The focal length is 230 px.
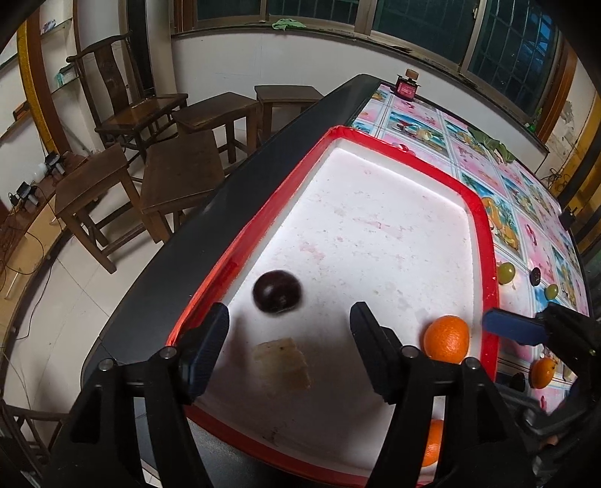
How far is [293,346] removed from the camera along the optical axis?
0.110 meters

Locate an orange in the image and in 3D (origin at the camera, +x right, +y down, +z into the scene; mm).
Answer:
(446, 339), at (99, 58, 112)

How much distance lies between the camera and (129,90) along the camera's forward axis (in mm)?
1020

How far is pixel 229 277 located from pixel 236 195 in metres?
0.091

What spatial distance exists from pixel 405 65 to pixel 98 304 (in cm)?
202.0

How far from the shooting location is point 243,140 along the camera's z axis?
138.4 cm

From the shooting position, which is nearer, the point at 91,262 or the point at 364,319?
the point at 364,319

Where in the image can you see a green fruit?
[505,273]

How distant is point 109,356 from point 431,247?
0.281 metres

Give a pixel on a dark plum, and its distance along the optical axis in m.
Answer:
(277,291), 0.135 m

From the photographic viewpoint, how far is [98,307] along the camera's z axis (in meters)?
0.805

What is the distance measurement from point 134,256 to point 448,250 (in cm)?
122.4

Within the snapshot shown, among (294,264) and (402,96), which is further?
(402,96)

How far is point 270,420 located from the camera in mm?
106

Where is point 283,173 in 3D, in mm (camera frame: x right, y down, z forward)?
(-6, -73, 226)

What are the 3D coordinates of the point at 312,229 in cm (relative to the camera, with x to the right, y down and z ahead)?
(1.9, -1.3, 18.6)

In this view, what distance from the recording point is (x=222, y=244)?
0.173 metres

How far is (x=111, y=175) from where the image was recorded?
0.644 m

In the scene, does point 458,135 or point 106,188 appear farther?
point 106,188

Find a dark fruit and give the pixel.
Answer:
[535, 277]

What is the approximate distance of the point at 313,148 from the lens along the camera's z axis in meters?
0.205
